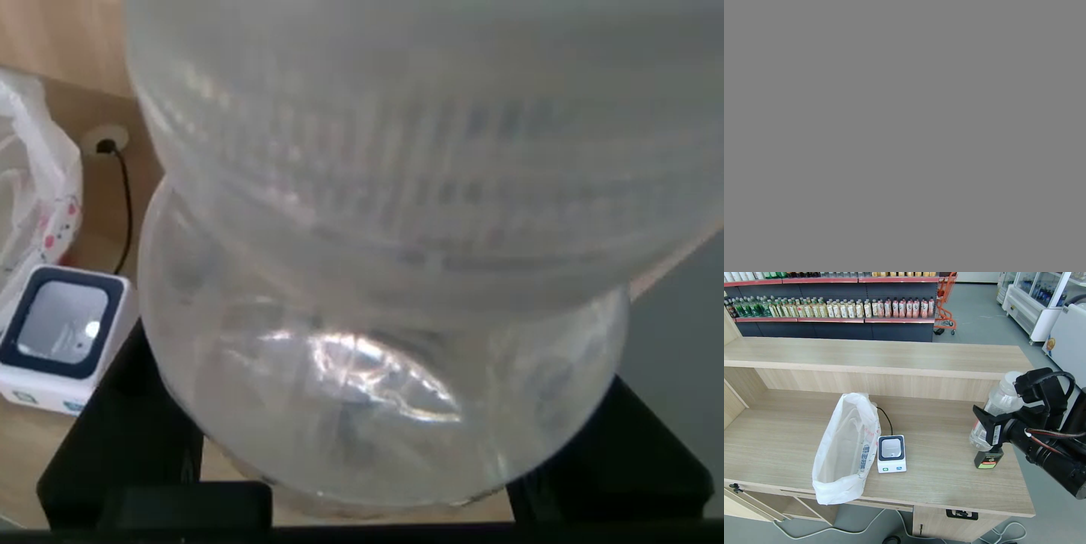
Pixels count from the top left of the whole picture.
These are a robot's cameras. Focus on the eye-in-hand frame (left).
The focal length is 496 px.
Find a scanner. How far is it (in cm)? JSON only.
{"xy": [59, 340], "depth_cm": 43.0}
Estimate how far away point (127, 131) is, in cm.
65.9
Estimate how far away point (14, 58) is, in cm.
72.5
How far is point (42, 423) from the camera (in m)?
0.447
